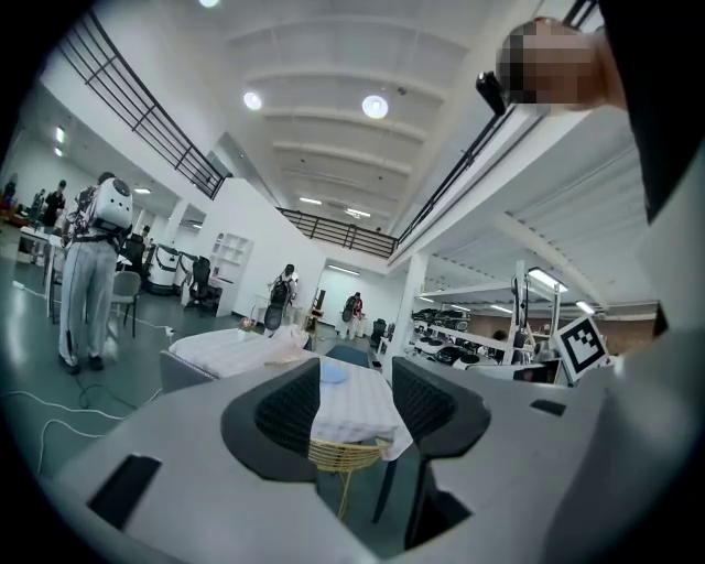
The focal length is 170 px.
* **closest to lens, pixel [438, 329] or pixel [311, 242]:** Pixel [438, 329]
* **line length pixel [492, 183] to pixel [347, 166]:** 6.00 m
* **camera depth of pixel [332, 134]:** 4.55 m
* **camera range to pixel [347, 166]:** 5.72 m
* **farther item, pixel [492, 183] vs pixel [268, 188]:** Pixel [268, 188]
